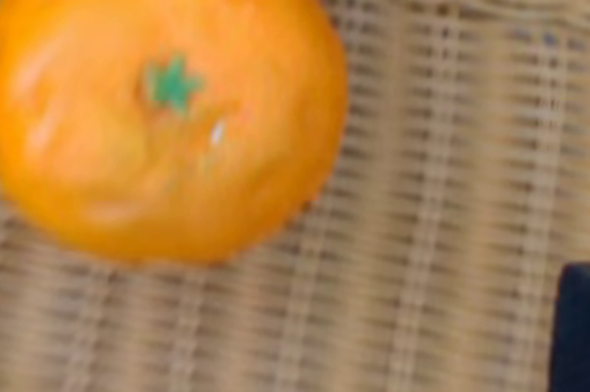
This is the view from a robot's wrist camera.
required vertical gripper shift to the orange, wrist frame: 0.7 cm up
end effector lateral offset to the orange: 0.4 cm to the left
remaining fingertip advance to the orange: 6.3 cm
